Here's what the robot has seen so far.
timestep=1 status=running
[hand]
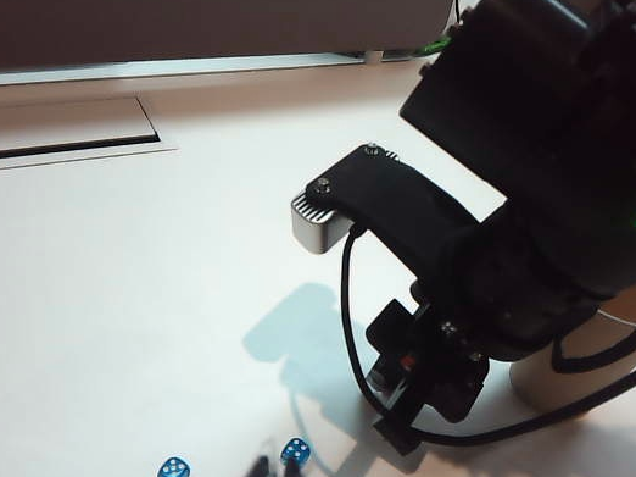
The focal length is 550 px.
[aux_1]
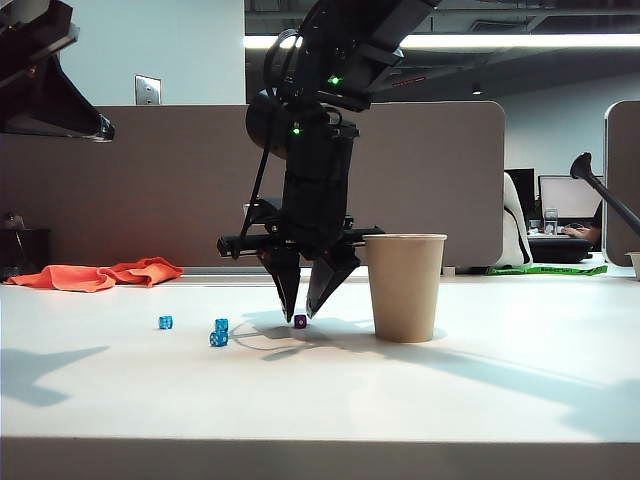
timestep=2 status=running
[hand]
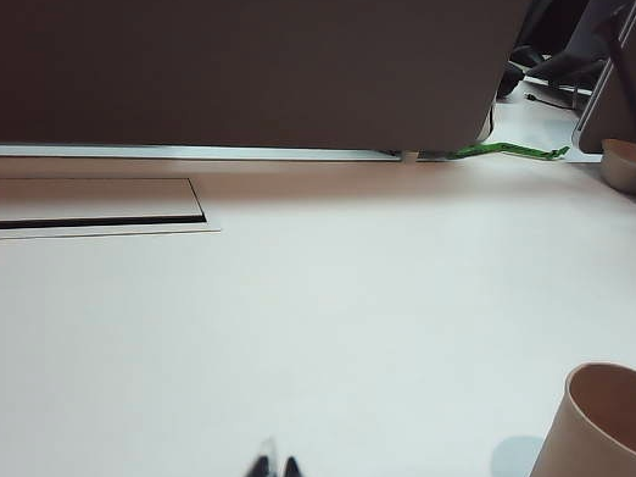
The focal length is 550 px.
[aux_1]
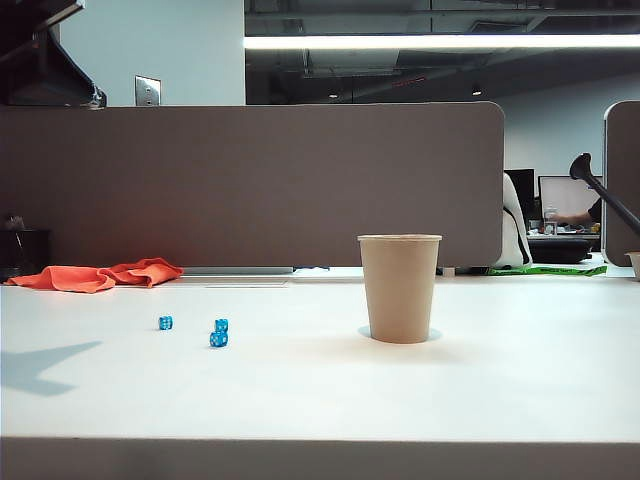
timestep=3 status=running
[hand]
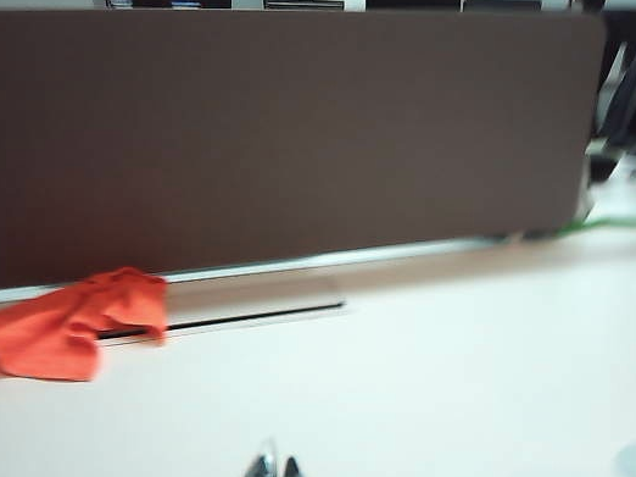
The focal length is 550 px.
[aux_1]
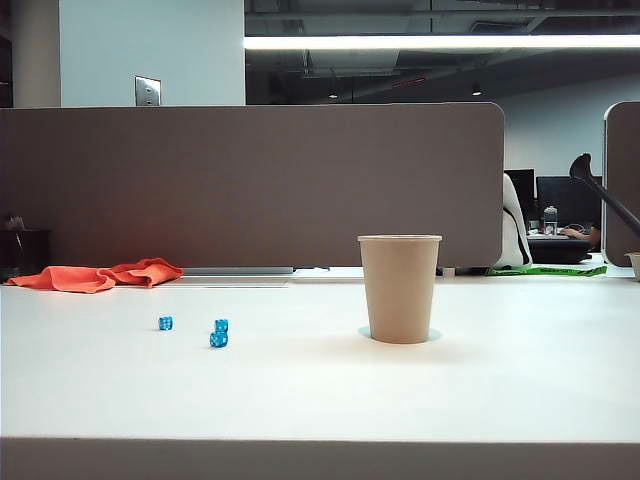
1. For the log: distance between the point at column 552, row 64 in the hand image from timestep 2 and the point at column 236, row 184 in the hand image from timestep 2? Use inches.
36.4 in.
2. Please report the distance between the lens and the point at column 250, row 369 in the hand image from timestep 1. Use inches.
13.1 in.
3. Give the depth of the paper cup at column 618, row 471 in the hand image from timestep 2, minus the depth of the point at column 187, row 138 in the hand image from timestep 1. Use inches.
-9.9 in.
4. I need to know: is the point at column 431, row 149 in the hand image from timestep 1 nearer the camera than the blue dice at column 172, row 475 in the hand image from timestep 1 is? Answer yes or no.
No.
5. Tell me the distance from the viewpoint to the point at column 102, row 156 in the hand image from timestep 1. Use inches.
19.3 in.
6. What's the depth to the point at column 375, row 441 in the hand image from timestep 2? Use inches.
14.3 in.
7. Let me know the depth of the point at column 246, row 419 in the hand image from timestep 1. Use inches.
12.0 in.
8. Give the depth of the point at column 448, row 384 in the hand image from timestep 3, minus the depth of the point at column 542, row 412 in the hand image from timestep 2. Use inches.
4.2 in.
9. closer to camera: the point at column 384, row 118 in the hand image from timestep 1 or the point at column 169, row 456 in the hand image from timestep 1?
The point at column 169, row 456 in the hand image from timestep 1.
